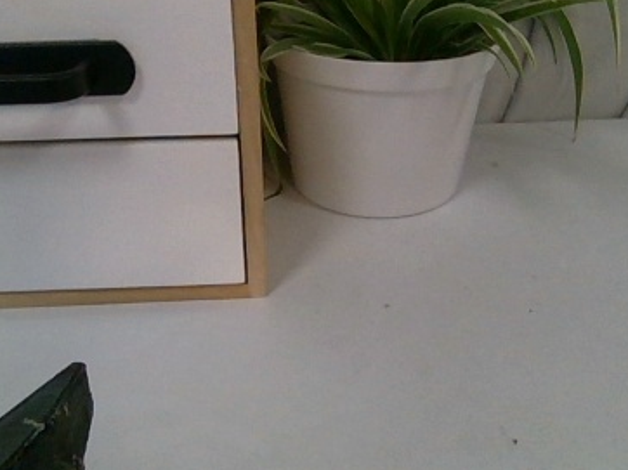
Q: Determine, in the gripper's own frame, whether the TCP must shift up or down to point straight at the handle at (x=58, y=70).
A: down
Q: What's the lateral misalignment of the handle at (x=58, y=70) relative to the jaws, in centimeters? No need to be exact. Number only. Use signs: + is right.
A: -13
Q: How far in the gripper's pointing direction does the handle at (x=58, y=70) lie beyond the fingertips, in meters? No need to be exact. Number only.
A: 0.27
